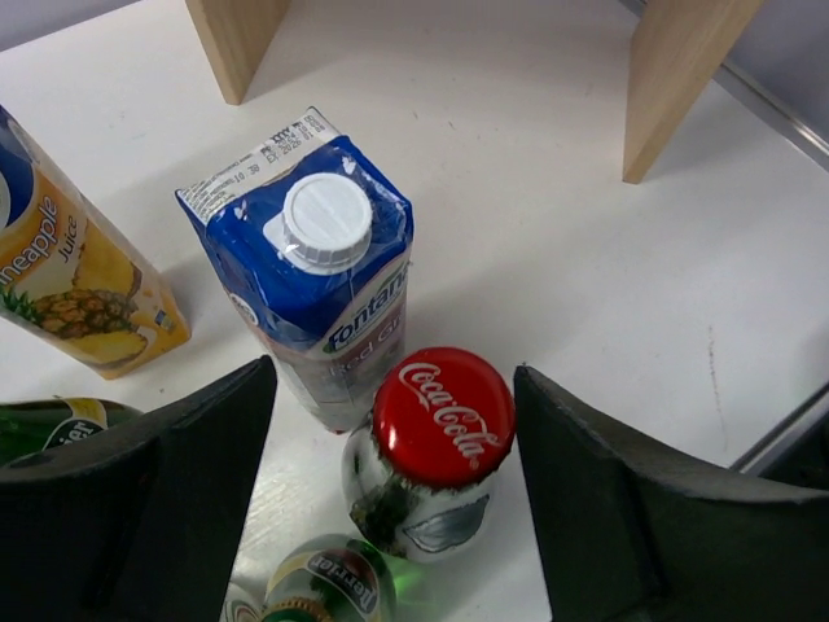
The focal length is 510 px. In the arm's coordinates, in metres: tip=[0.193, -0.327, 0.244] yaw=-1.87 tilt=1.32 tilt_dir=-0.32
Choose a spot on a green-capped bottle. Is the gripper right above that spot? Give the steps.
Green-capped bottle: pixel (334, 579)
Going straight down, the gripper lands at: (384, 479)
Offset right in the picture ≈ -0.022 m
Offset up in the picture ≈ -0.059 m
Picture right, in the arm's axes = (cos(yaw), sin(yaw)) = (cos(-1.87), sin(-1.87)) = (-0.295, -0.956)
Picture up, in the arm's axes = (-sin(yaw), cos(yaw)) = (0.956, -0.295)
Move = offset right × picture right + offset up × picture up = -0.022 × (-0.295, -0.956) + (-0.059) × (0.956, -0.295) = (-0.050, 0.038) m
Target = tip + move = (0.193, -0.327) + (-0.050, 0.038) = (0.143, -0.289) m
Length of the move = √((-0.050)² + 0.038²) = 0.063 m
Lined up (within 0.02 m)? 0.063 ≥ 0.02, so no
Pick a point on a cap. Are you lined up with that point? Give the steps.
Cap: pixel (444, 408)
Going straight down, the gripper lands at: (384, 479)
Offset right in the picture ≈ 0.009 m
Offset up in the picture ≈ -0.025 m (measured in the arm's xy plane; from this camera angle, the point appears above the landing spot)
Picture right, in the arm's axes = (cos(yaw), sin(yaw)) = (cos(-1.87), sin(-1.87)) = (-0.295, -0.956)
Picture up, in the arm's axes = (-sin(yaw), cos(yaw)) = (0.956, -0.295)
Move = offset right × picture right + offset up × picture up = 0.009 × (-0.295, -0.956) + (-0.025) × (0.956, -0.295) = (-0.027, -0.001) m
Target = tip + move = (0.193, -0.327) + (-0.027, -0.001) = (0.166, -0.328) m
Length of the move = √((-0.027)² + (-0.001)²) = 0.027 m
Lined up (within 0.02 m)? 0.027 ≥ 0.02, so no
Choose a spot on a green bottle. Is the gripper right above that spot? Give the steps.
Green bottle: pixel (33, 426)
Going straight down, the gripper lands at: (384, 479)
Offset right in the picture ≈ -0.159 m
Offset up in the picture ≈ 0.001 m
Picture right, in the arm's axes = (cos(yaw), sin(yaw)) = (cos(-1.87), sin(-1.87)) = (-0.295, -0.956)
Picture up, in the arm's axes = (-sin(yaw), cos(yaw)) = (0.956, -0.295)
Move = offset right × picture right + offset up × picture up = -0.159 × (-0.295, -0.956) + 0.001 × (0.956, -0.295) = (0.048, 0.152) m
Target = tip + move = (0.193, -0.327) + (0.048, 0.152) = (0.241, -0.175) m
Length of the move = √(0.048² + 0.152²) = 0.159 m
Lined up (within 0.02 m)? 0.159 ≥ 0.02, so no
